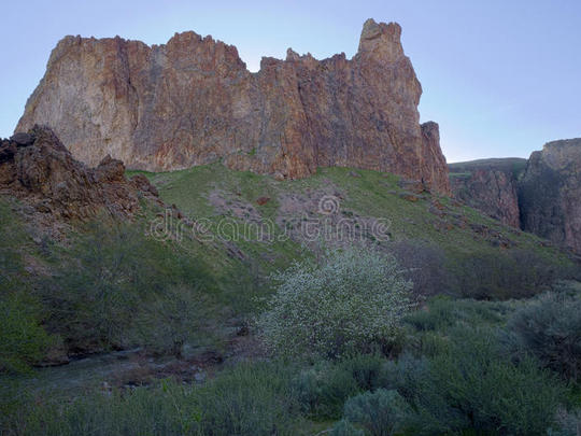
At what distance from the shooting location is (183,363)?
1339 cm

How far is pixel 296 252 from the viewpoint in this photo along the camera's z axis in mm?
42081

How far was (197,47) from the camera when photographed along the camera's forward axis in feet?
225

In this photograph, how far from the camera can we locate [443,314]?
1514 cm

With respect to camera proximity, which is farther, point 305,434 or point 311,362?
point 311,362

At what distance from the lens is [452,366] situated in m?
5.73

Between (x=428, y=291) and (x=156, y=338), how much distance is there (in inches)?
712

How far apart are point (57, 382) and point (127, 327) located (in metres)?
4.12

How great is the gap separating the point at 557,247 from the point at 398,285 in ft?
191

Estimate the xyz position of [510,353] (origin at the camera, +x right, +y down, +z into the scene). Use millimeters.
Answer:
(4587, 2831, 8328)

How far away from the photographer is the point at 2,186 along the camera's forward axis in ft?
61.0

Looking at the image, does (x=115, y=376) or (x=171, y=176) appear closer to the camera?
(x=115, y=376)

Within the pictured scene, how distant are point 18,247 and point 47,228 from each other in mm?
6182

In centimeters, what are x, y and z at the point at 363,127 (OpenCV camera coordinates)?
(1298, -1621, 7058)

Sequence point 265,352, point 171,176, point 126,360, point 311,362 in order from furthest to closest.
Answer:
point 171,176 > point 126,360 > point 265,352 > point 311,362

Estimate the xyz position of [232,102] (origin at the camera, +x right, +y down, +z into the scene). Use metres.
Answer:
(-9.69, -19.32, 65.25)

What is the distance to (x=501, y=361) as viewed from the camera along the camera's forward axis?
20.7 ft

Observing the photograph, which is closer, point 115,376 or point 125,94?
point 115,376

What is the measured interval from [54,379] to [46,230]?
8672 mm

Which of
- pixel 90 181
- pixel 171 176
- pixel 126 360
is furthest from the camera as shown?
pixel 171 176

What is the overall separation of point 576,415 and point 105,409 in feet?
20.9

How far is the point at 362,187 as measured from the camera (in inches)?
2298

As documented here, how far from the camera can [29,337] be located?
690 centimetres
